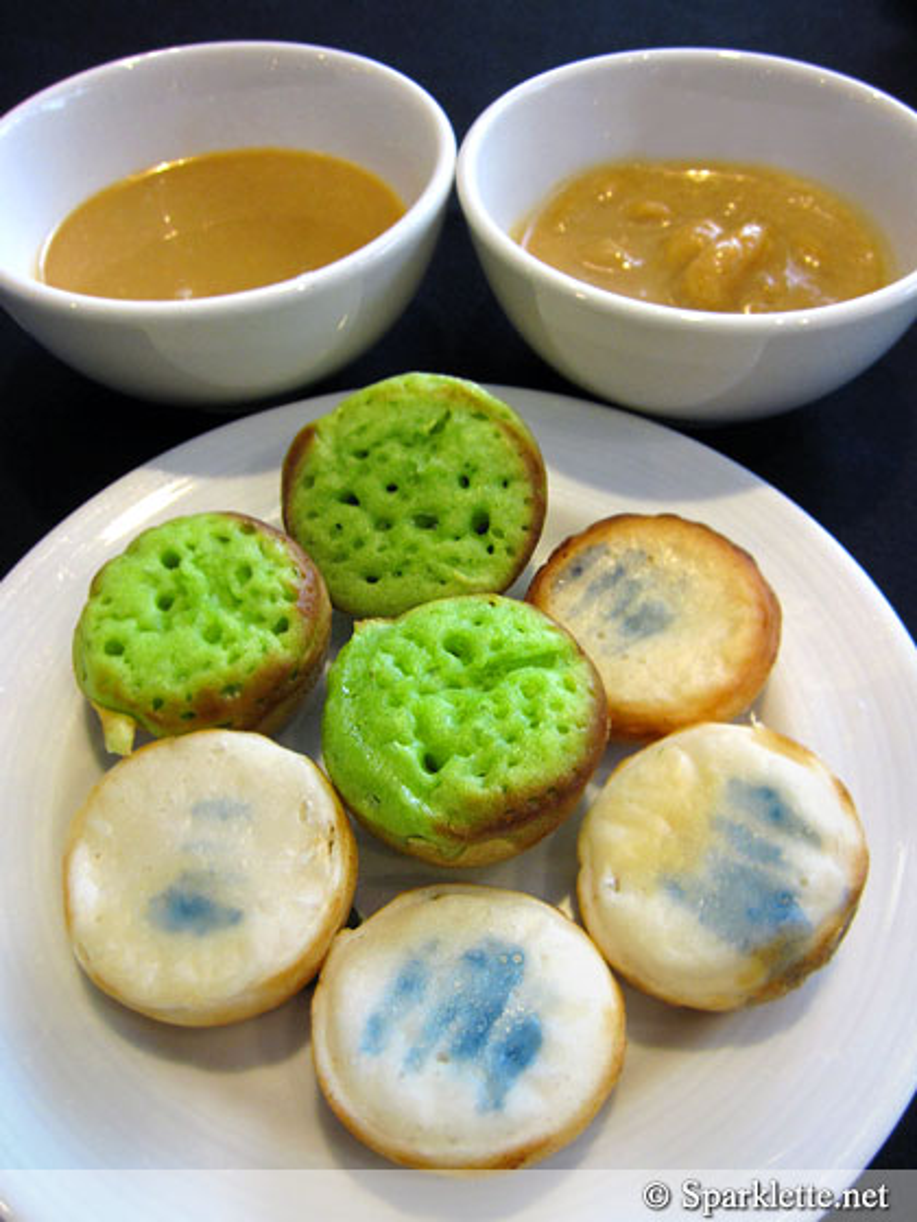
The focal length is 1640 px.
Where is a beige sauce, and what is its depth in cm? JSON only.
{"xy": [706, 236], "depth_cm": 42.5}
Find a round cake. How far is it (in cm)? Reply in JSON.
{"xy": [466, 1028], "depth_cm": 31.2}
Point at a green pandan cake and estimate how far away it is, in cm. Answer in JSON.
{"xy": [463, 727], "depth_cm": 33.5}
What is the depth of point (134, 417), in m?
0.45
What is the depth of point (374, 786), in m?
0.33
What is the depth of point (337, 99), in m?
0.46
